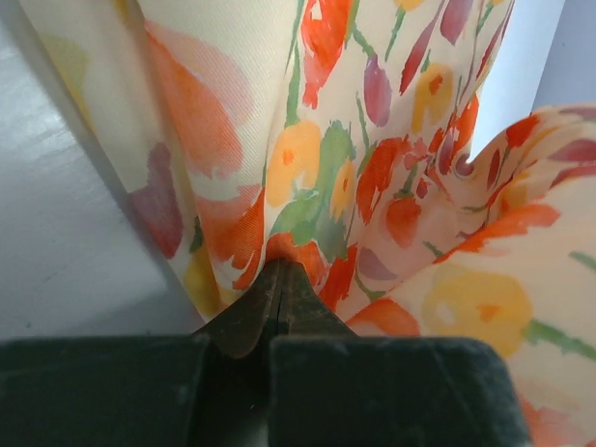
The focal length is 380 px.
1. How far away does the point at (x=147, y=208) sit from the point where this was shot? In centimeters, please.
9.2 centimeters.
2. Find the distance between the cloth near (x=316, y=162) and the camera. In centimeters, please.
13.2 centimeters.
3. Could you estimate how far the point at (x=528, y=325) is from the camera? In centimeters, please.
10.3 centimeters.
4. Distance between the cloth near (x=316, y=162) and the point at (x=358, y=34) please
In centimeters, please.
4.5 centimeters.
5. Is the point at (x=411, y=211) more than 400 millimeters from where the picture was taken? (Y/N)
N.
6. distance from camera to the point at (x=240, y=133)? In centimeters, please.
8.4 centimeters.
